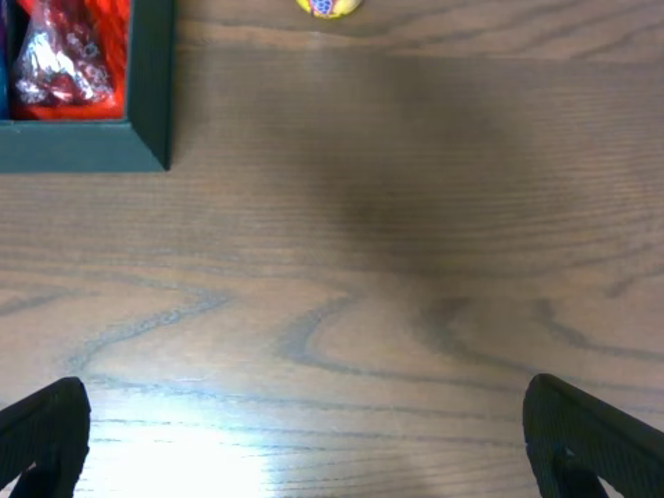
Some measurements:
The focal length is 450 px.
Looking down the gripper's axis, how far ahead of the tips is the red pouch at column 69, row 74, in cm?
The red pouch at column 69, row 74 is 22.1 cm ahead.
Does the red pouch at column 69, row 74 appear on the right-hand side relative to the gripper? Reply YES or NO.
NO.
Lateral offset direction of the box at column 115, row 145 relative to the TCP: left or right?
Easy: left.
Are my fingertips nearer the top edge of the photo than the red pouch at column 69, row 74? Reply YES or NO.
NO.
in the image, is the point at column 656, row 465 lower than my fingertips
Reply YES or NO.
YES.
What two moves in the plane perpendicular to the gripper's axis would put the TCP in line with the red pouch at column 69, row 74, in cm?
Move the gripper 14.4 cm left and 5.4 cm up.
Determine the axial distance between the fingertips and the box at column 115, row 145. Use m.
Estimated 0.188 m.
